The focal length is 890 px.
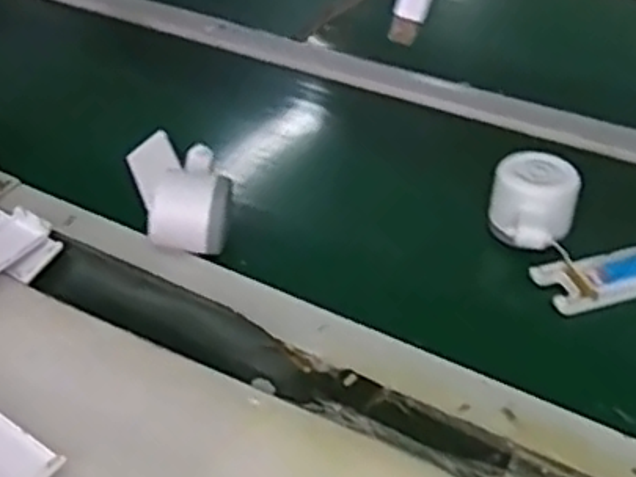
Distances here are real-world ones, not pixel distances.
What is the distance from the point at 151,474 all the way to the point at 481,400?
201 millimetres

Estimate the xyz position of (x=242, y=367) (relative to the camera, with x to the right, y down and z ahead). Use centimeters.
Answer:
(-4.8, 8.2, 55.9)

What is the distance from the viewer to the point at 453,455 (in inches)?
20.10

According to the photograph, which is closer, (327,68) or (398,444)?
(398,444)

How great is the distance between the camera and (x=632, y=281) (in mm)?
627

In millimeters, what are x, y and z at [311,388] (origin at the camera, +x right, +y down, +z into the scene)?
(-4, 93, 548)

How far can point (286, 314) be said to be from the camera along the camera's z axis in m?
0.61

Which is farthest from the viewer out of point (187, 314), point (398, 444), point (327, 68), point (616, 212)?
point (327, 68)

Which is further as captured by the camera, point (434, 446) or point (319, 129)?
point (319, 129)

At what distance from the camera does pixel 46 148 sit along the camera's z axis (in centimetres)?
87.3

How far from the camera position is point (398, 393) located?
0.55 meters

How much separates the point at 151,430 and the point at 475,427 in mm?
190

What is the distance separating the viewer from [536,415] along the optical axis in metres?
0.54

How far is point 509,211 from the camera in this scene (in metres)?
0.65

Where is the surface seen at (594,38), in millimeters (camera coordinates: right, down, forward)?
(308, -223, 1017)

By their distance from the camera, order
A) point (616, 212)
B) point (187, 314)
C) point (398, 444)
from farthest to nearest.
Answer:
point (616, 212)
point (187, 314)
point (398, 444)

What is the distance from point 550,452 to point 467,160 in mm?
404

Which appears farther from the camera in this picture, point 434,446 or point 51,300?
point 51,300

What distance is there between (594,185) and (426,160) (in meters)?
0.17

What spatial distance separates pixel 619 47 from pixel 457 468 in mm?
650

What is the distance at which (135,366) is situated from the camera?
552 mm

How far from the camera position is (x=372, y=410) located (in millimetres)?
535

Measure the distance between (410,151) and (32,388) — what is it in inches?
19.04
